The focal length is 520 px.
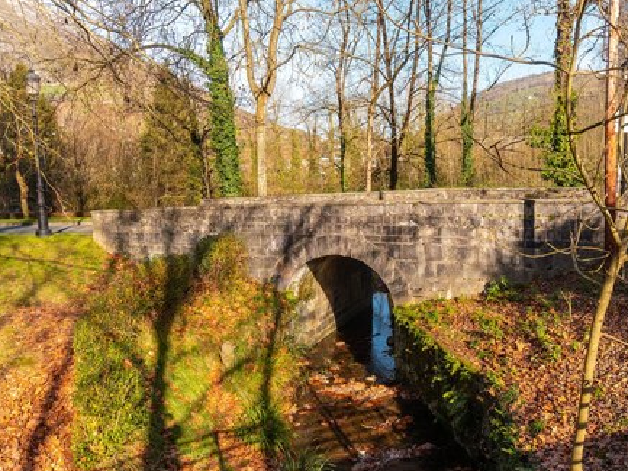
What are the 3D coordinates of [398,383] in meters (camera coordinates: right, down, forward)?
(1.70, 2.96, 10.41)

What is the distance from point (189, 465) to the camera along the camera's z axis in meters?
7.41

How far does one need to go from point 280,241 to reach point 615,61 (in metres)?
8.00

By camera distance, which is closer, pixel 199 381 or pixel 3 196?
pixel 199 381

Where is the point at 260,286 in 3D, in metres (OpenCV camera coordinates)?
(-1.24, 1.20, 12.52)

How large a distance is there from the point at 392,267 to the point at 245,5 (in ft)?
34.6

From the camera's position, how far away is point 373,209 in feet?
35.7

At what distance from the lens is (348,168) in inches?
1007

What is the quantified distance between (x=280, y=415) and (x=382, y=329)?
634cm

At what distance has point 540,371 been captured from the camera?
23.0 ft

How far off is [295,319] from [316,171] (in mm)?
16583

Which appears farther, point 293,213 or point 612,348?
point 293,213

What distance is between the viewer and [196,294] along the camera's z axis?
11.5 metres

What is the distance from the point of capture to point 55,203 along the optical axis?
2912 centimetres

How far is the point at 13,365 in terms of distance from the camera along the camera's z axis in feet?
25.8

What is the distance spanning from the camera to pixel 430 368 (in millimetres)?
8655

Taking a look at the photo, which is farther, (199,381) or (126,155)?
(126,155)

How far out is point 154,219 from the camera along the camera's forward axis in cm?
1352

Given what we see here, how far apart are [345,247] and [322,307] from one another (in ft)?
9.52

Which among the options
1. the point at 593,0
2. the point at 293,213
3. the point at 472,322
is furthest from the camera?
the point at 293,213

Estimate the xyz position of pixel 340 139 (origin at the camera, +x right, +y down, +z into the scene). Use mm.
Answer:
(1271, -4537, 24714)

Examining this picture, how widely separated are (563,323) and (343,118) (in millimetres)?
17165

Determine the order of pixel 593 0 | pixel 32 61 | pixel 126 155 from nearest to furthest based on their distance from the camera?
1. pixel 593 0
2. pixel 32 61
3. pixel 126 155
